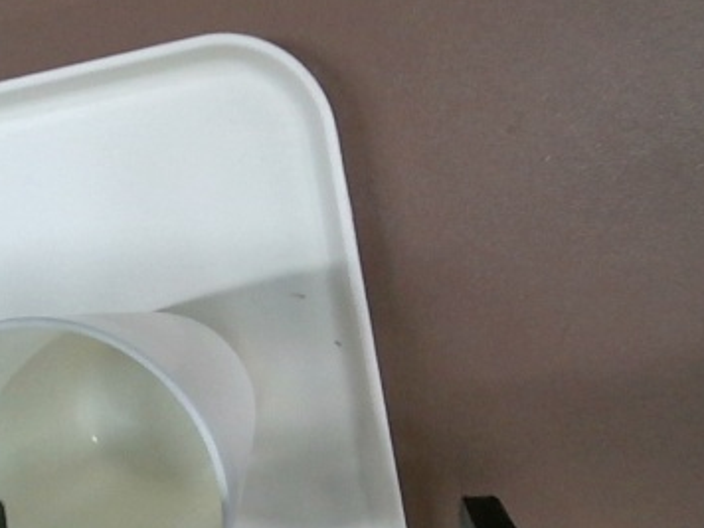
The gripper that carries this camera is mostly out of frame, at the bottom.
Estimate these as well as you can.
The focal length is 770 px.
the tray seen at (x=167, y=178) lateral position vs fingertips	0.023 m left
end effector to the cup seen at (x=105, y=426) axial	0.071 m
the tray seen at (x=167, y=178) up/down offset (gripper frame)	0.068 m up
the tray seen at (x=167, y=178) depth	0.229 m
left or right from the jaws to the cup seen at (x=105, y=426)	Left
